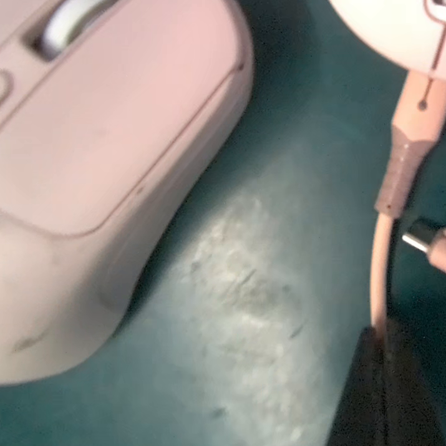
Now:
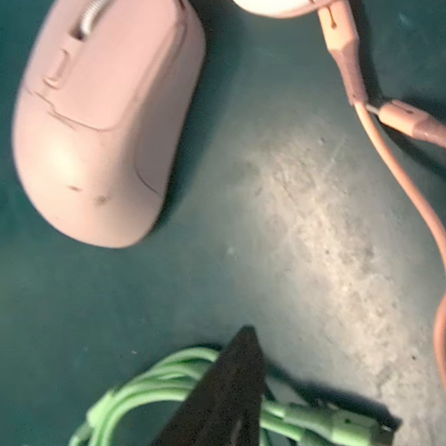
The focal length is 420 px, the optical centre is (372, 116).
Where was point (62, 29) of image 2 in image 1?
[3, 21]
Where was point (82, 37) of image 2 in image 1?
[46, 52]
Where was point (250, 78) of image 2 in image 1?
[314, 165]
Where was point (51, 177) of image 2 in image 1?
out of view
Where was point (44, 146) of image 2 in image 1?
out of view
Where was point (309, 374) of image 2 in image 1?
out of view
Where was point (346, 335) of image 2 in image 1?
out of view
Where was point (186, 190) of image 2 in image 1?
[165, 302]
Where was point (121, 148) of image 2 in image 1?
[90, 266]
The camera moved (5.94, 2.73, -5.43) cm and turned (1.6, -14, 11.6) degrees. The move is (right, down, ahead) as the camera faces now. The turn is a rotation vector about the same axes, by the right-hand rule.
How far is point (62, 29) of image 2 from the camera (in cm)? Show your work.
Same point in image 1: (3, 21)
Lens distortion: small, but non-square pixels can throw off triangulation
Depth by eye ≈ 14.9 cm
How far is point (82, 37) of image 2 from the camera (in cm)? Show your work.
Same point in image 1: (46, 52)
Lens distortion: small, but non-square pixels can throw off triangulation
Depth by eye ≈ 14.7 cm
